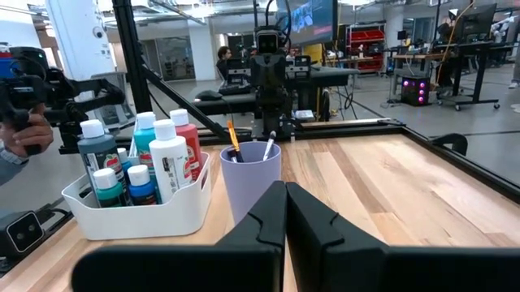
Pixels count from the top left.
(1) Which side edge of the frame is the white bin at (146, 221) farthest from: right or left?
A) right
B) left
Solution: A)
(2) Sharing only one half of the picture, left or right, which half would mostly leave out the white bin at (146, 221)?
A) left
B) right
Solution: B)
